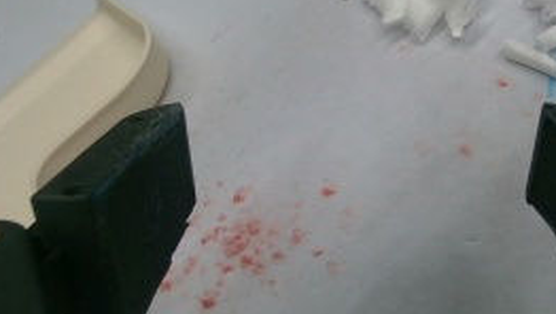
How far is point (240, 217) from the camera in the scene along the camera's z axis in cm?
15.6

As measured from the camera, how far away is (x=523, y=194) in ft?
0.40

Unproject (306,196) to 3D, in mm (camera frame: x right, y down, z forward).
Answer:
(10, 13, 151)

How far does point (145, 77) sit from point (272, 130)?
0.06m

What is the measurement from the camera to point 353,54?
7.02 inches

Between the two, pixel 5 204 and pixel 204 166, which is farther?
pixel 5 204

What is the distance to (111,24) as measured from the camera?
9.62 inches

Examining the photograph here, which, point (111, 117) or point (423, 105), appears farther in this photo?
point (111, 117)

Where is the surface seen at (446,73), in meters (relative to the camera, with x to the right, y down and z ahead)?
(0.060, -0.030, 0.156)

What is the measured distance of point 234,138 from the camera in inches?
6.99

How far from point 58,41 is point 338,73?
17.6 cm

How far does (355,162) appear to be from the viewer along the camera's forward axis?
15.0 cm

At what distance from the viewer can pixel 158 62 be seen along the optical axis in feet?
0.66

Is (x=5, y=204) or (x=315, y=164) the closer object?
(x=315, y=164)

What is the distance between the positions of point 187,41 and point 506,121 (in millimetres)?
150

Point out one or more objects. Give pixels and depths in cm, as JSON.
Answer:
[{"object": "dustpan", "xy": [24, 134], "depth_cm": 23.0}]

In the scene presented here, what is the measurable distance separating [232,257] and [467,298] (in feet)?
0.24

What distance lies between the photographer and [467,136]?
0.14m
